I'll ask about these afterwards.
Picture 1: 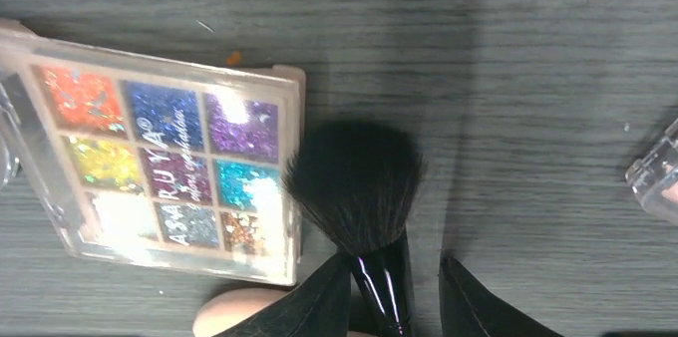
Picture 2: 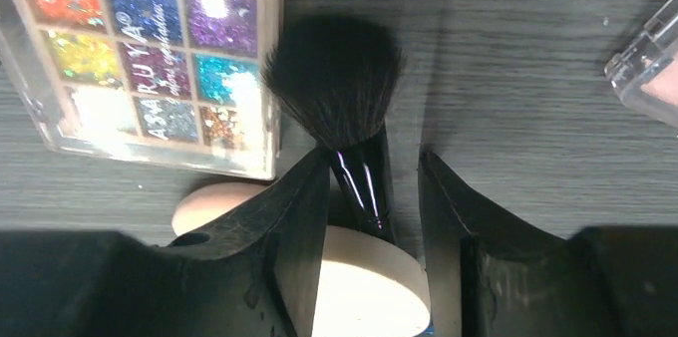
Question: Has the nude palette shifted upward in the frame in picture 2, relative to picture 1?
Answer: yes

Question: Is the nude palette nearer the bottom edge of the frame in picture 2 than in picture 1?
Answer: no

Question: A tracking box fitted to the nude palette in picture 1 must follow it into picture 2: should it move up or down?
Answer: up

